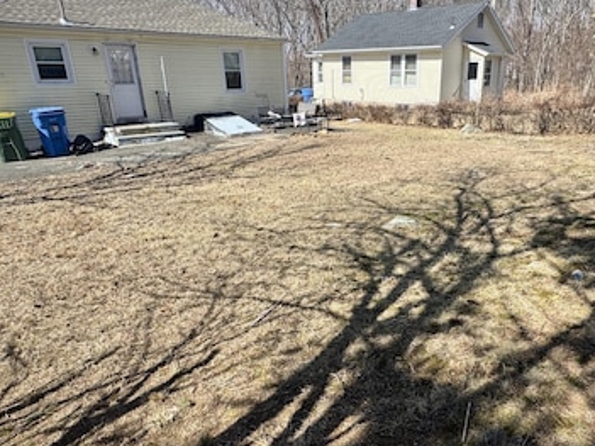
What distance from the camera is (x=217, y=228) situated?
19.2 ft

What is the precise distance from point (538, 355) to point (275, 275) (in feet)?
7.96

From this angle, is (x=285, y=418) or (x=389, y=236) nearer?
(x=285, y=418)

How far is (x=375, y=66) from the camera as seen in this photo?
23.3 meters

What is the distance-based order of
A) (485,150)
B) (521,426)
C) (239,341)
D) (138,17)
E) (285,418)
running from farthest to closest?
(138,17) > (485,150) > (239,341) > (285,418) > (521,426)

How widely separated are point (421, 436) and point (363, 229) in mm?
3264

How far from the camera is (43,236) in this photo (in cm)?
603

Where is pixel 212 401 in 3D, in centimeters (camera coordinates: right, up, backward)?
(-48, -106, -281)

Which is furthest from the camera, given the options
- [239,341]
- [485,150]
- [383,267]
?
[485,150]

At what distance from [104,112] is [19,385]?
12.5 metres

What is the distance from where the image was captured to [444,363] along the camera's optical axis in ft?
9.12

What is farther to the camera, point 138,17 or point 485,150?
point 138,17

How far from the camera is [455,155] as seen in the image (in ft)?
31.2

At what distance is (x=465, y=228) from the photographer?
5.09 m

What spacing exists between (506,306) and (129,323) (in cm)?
292

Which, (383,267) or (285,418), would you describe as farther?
(383,267)

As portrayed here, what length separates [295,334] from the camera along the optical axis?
3.38 meters

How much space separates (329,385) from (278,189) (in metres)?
5.10

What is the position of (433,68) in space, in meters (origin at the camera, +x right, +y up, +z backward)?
(6.46, 7.21, -20.95)

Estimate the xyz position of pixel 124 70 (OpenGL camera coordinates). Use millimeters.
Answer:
(-5009, 4548, -14804)

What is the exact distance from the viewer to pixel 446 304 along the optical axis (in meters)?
3.47

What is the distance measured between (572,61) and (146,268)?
29.7 m

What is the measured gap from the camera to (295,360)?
308 centimetres
